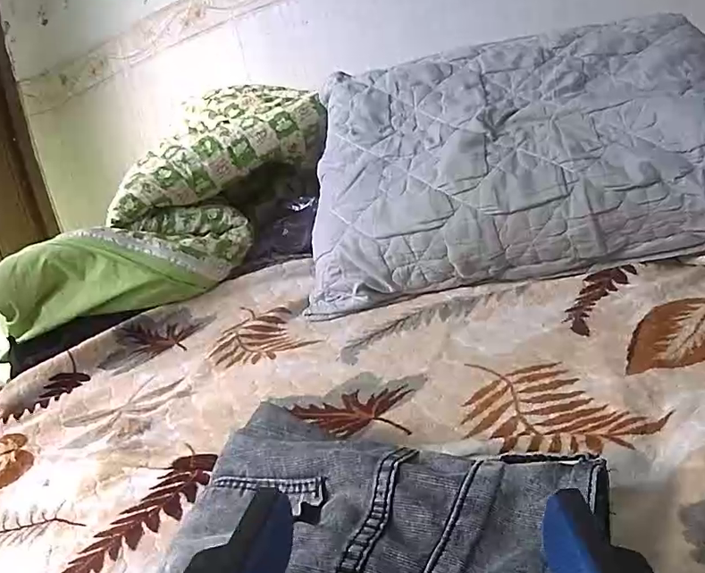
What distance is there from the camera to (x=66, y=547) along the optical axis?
0.354 meters

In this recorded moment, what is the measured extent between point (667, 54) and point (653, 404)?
1.588 ft

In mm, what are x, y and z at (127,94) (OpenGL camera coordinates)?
(-542, 467, -1182)

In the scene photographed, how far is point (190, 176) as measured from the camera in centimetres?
79.5

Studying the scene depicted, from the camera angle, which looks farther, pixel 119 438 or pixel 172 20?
pixel 172 20

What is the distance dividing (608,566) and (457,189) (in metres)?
0.551

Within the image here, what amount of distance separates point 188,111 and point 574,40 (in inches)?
29.29

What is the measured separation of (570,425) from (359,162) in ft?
1.490

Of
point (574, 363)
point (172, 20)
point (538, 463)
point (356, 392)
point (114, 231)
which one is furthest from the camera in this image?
point (172, 20)

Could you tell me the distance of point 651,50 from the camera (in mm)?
590

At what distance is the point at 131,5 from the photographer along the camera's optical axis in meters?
1.095

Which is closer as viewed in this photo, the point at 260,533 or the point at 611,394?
the point at 260,533

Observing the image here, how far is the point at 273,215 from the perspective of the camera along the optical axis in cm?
90.4

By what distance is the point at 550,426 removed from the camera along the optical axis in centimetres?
37.1

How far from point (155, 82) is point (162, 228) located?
1.817ft

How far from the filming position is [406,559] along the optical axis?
228 millimetres

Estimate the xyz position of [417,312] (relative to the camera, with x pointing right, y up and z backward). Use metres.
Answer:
(0.072, -0.028, -0.603)

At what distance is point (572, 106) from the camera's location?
59.7cm

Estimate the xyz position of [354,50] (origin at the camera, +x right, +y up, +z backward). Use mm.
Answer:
(-6, 463, -1008)

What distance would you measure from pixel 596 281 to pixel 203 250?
0.531 m

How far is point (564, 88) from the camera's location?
0.622 m

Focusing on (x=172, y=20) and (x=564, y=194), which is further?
(x=172, y=20)

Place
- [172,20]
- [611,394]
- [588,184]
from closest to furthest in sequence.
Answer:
[611,394]
[588,184]
[172,20]
